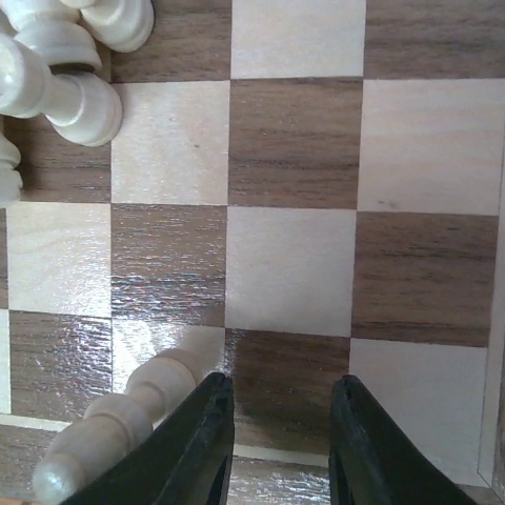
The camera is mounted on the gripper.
Q1. If I wanted my jaws lined up with the pale pawn seen at (8, 79), how far would I slide sideways?
A1. 50 mm to the left.

Q2. Please report the distance between the fingertips and the small brown-and-cream checked wooden board seen at (284, 216).
A2. 41 mm.

Q3. Quick check: fingertips to the pale pawn seen at (8, 79), along the approach axis, how far?
A3. 9 mm.

